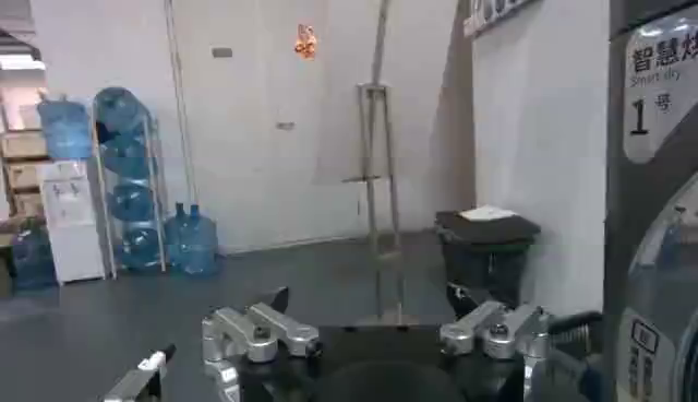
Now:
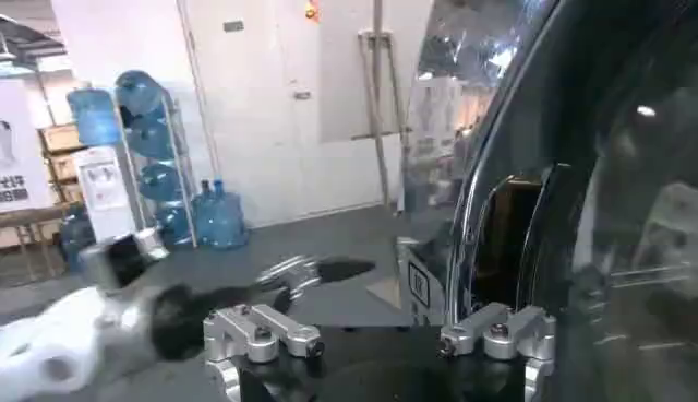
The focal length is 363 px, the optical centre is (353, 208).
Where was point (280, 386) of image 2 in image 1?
on the gripper
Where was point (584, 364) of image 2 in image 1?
out of view
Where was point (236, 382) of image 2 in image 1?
on the gripper
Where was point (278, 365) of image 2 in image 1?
on the gripper
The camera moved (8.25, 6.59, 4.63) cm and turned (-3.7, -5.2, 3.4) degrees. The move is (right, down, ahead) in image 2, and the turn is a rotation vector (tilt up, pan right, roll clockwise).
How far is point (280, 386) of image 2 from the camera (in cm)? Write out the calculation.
Match in image 1: it moves with the camera, so can't triangulate
Depth by eye ≈ 11.5 cm
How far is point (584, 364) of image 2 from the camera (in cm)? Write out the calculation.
Match in image 1: out of view, so can't triangulate
Depth by eye ≈ 20.4 cm
